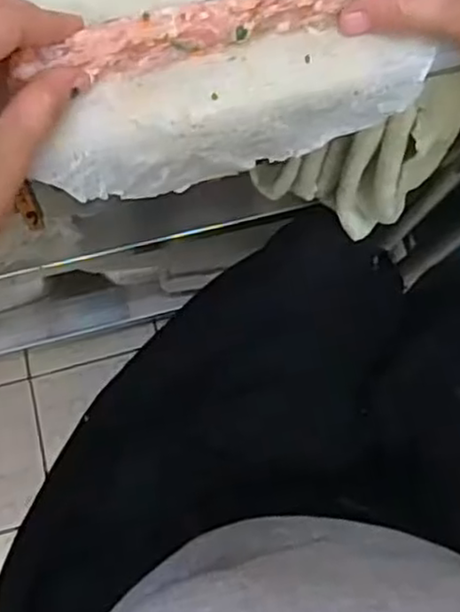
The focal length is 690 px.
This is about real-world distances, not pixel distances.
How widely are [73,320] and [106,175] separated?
2.386ft

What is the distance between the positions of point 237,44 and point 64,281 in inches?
27.85

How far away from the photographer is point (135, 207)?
0.689 meters

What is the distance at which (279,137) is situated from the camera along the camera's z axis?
0.315 m

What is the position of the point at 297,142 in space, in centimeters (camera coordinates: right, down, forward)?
(3.2, -7.9, 31.8)

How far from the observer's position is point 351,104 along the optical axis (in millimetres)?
308

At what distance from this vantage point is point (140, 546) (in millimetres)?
464

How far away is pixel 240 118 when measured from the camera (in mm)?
298

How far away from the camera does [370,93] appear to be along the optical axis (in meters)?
0.306

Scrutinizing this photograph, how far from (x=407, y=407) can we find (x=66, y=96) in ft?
1.352

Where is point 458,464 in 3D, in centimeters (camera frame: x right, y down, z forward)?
(17.9, 11.9, 56.8)

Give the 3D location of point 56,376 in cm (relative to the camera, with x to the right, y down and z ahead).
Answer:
(-27.0, 10.2, 110.1)

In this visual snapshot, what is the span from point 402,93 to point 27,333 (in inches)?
31.08

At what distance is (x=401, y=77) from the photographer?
0.305m

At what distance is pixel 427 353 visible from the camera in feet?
1.977

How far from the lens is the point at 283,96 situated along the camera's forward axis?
0.979 feet

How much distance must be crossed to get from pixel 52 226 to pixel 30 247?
27 mm
